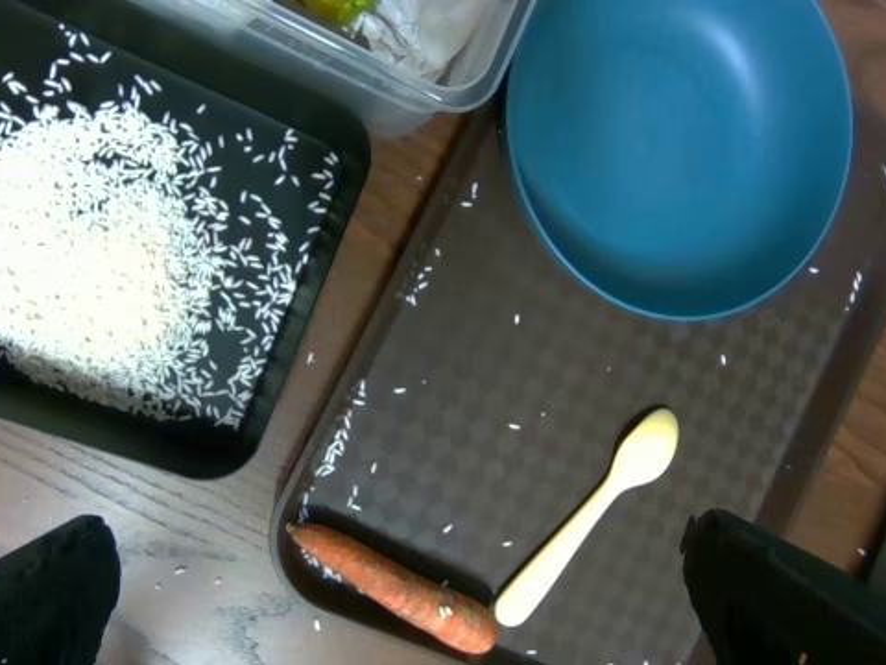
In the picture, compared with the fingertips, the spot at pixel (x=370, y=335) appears higher.
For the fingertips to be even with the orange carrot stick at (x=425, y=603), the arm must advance 156 mm.
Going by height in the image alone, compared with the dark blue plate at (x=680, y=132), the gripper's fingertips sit lower.
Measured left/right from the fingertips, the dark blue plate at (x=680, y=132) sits 170 mm to the right.
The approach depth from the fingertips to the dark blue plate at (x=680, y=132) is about 302 mm.
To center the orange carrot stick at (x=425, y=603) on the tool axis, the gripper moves 17 mm to the right and 201 mm down.
